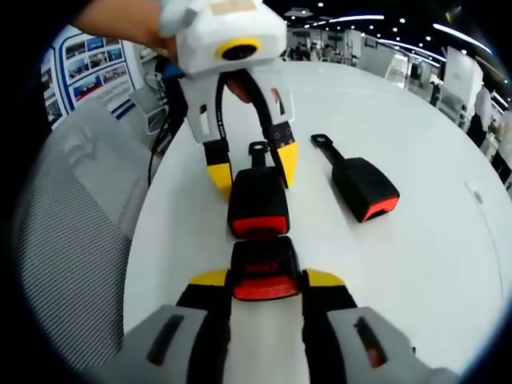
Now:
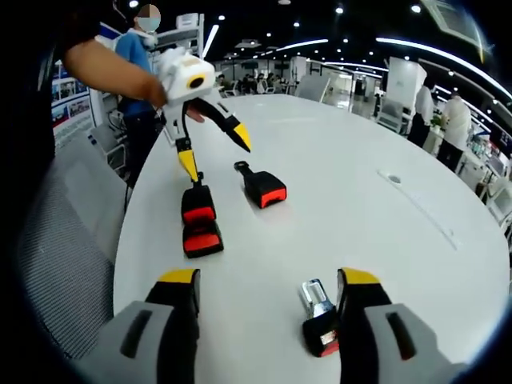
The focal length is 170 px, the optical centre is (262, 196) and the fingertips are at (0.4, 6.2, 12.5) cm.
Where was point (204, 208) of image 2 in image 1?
[268, 217]
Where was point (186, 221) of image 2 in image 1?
[236, 233]
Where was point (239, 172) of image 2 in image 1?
[320, 151]
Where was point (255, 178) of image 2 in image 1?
[352, 169]
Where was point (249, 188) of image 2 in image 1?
[342, 183]
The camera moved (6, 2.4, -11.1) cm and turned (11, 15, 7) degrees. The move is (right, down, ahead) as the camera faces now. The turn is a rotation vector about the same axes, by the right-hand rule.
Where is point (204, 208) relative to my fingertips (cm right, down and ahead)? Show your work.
In image 1: (268, 217)
Lens distortion: small
Corrected for the turn = (268, 217) rotated by (-11, -15, -7) degrees = (227, 254)
Parallax in y = 254 - 208 = 46 px
Pixels from centre = 254 - 196 = 58 px
Depth = (focal length * move down - pixels from centre * move ahead) / parallax = (170 * 2.4 - 58 * (-11.1)) / 46 = (408 - (-643.8)) / 46 = 1051.8 / 46 = 22.9 cm
Right of the camera ~ -8.1 cm
Down from the camera ~ 1.7 cm
From the fingertips = (right, down, depth) - fingertips = (-8.1, 1.7, 22.9) - (0.4, 6.2, 12.5) = (-8.5, -4.5, 10.4) cm
Is that point where the fingertips would close? no
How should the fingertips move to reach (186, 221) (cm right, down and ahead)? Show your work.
In image 1: (236, 233)
Lens distortion: small
Corrected for the turn = (236, 233) rotated by (-11, -15, -7) degrees = (192, 280)
Parallax in y = 280 - 221 = 59 px
Pixels from centre = 280 - 196 = 84 px
Depth = (focal length * move down - pixels from centre * move ahead) / parallax = (170 * 2.4 - 84 * (-11.1)) / 59 = (408 - (-932.4)) / 59 = 1340.4 / 59 = 22.7 cm
Right of the camera ~ -11.1 cm
Down from the camera ~ 3.6 cm
From the fingertips = (right, down, depth) - fingertips = (-11.1, 3.6, 22.7) - (0.4, 6.2, 12.5) = (-11.5, -2.6, 10.2) cm
Is that point where the fingertips would close? no
